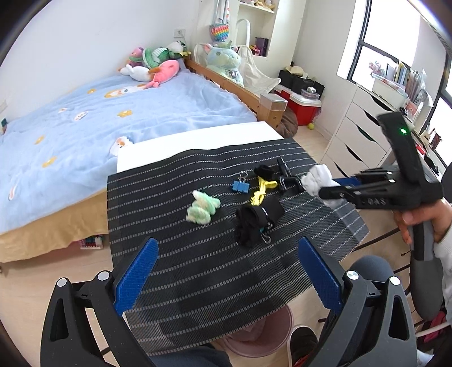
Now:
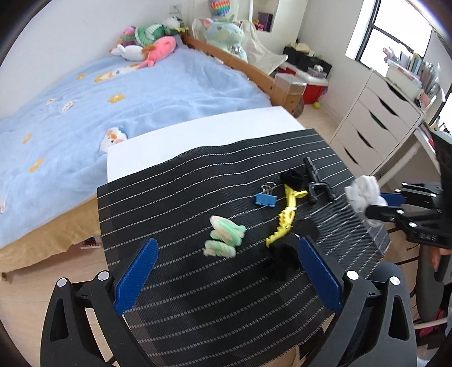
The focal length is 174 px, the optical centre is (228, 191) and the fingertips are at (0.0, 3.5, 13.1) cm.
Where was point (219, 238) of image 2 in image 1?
[198, 204]
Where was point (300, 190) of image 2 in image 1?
[270, 180]
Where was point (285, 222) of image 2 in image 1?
[254, 202]
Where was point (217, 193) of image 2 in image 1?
[201, 180]
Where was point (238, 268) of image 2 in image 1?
[213, 234]
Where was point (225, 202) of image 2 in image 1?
[207, 186]
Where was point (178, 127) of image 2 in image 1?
[176, 135]
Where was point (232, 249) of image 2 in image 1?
[207, 214]
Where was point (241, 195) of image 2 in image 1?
[221, 183]
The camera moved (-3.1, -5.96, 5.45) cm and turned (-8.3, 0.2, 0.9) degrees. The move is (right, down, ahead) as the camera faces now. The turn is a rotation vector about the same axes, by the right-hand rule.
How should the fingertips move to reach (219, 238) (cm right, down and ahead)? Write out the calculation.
Match in image 1: (198, 204)
Lens distortion: small
With the camera's turn undone = (198, 204) rotated by (8.3, -0.2, -0.9) degrees = (197, 179)
Disparity in y = 179 - 238 = -59 px
Pixels from centre = 179 - 191 = -12 px
Depth = (focal length * move down - pixels from centre * move ahead) / disparity = (174 * (-5.96) - (-12) * 5.45) / (-59) = (-1037.04 - (-65.4)) / (-59) = -971.64 / (-59) = 16.5 cm
Right of the camera: about -0.8 cm
Down from the camera: about 4.6 cm
From the fingertips = (right, down, depth) - fingertips = (-0.8, 4.6, 16.5) - (0.0, 3.5, 13.1) = (-0.8, 1.1, 3.4) cm
Between the fingers? no
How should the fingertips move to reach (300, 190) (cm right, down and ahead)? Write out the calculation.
Match in image 1: (270, 180)
Lens distortion: small
With the camera's turn undone = (270, 180) rotated by (8.3, -0.2, -0.9) degrees = (270, 154)
Disparity in y = 154 - 190 = -36 px
Pixels from centre = 154 - 191 = -37 px
Depth = (focal length * move down - pixels from centre * move ahead) / disparity = (174 * (-5.96) - (-37) * 5.45) / (-36) = (-1037.04 - (-201.65)) / (-36) = -835.39 / (-36) = 23.2 cm
Right of the camera: about 10.2 cm
Down from the camera: about -0.1 cm
From the fingertips = (right, down, depth) - fingertips = (10.2, -0.1, 23.2) - (0.0, 3.5, 13.1) = (10.2, -3.6, 10.1) cm
Between the fingers? no
